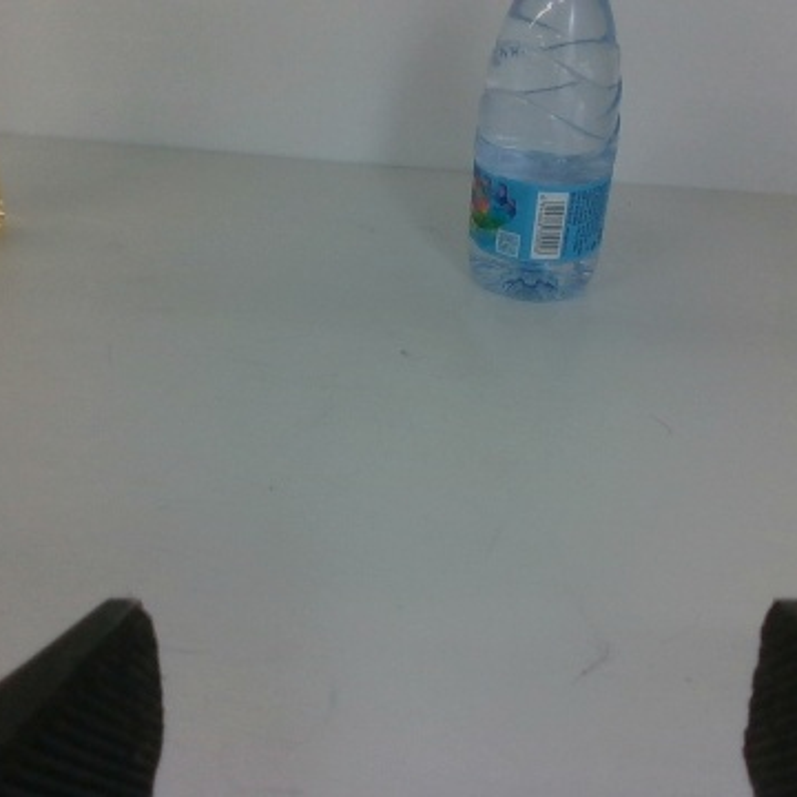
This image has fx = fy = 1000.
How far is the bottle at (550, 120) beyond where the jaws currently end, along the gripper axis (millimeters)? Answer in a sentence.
The gripper's remaining advance to be level with the bottle at (550, 120) is 354 mm.
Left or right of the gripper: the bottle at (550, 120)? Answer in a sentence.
Compared with the jaws, the bottle at (550, 120) is off to the right.
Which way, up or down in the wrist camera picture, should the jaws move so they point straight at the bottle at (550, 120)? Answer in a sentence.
In this camera frame, the fingers aim at the bottle at (550, 120) once they move up.
